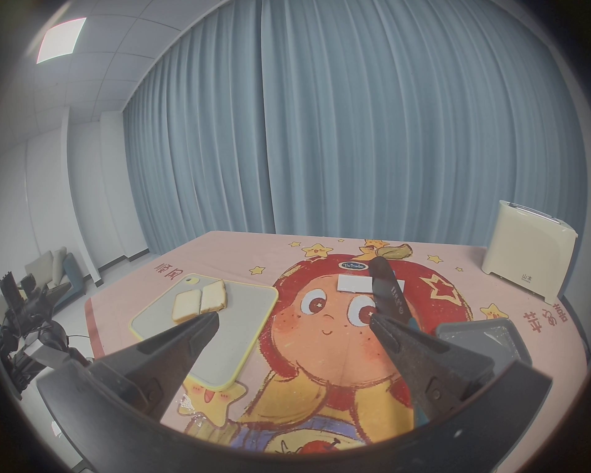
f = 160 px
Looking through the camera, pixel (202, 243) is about 57.9 cm away.
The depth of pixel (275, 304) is 26.1 cm.
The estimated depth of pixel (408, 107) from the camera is 58.9 cm.
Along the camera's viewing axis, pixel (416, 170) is 70.6 cm out.
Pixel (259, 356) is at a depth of 17.4 cm.
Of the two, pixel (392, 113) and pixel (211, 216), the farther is pixel (211, 216).
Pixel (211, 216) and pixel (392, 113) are 156.5 cm apart.
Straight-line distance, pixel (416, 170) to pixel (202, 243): 109.8 cm.
